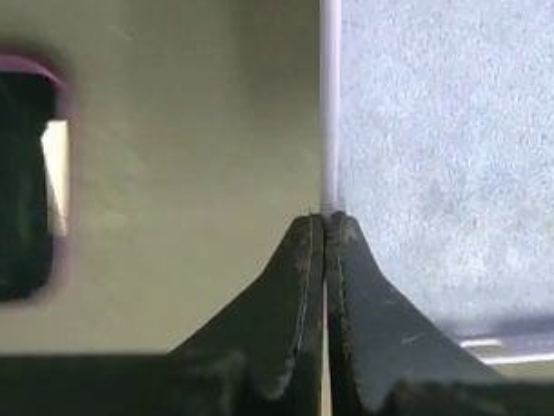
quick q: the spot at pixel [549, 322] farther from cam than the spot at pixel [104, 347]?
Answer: No.
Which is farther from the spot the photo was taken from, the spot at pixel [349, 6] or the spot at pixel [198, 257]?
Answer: spot at pixel [198, 257]
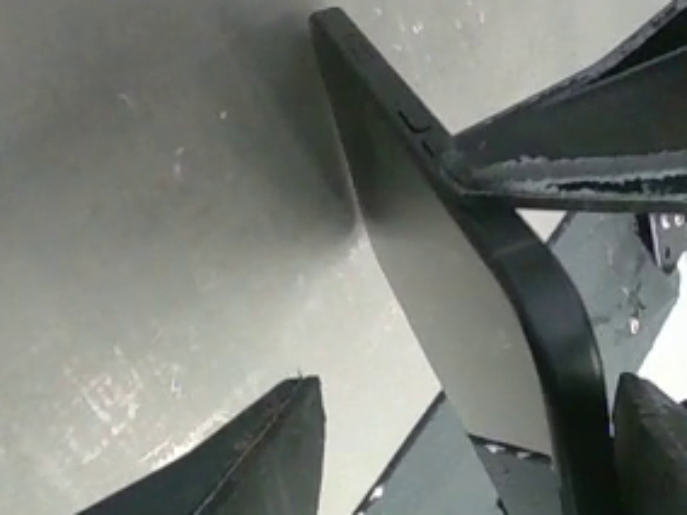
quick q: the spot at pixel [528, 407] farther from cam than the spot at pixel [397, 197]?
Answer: No.
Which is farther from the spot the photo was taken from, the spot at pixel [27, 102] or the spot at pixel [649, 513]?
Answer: spot at pixel [27, 102]
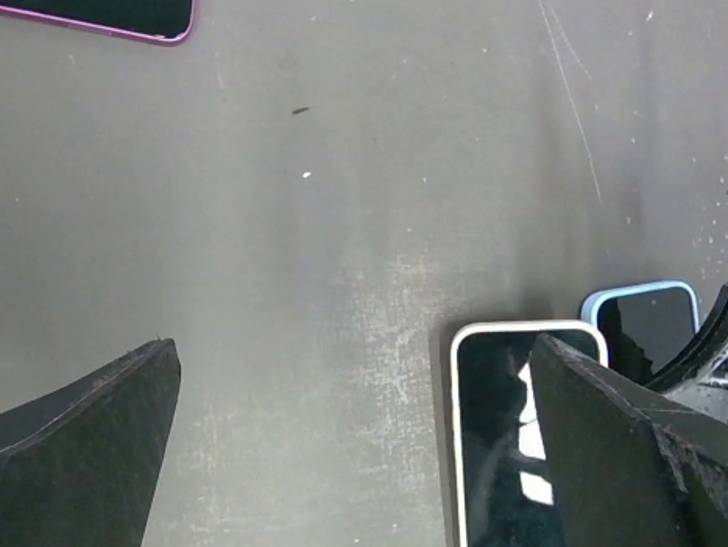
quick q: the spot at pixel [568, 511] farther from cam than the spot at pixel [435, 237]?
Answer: No.
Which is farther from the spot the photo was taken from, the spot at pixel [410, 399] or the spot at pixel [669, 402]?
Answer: spot at pixel [410, 399]
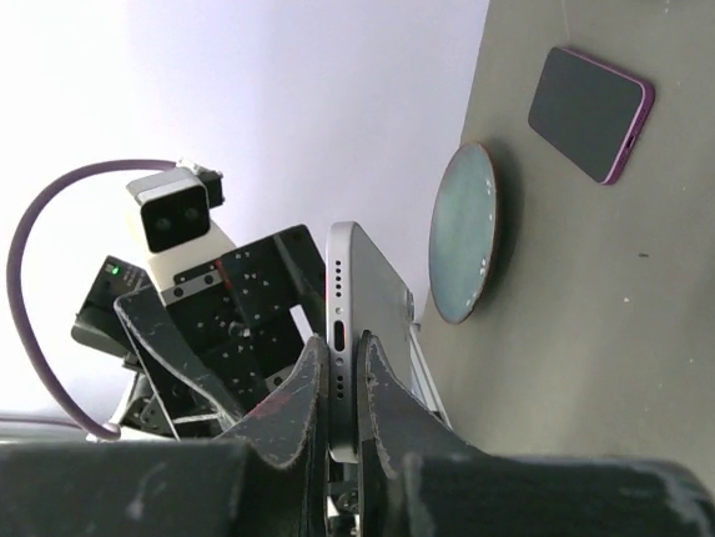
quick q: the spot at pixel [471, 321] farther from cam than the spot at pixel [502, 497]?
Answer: Yes.
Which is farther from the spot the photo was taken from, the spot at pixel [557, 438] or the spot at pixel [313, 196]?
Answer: spot at pixel [313, 196]
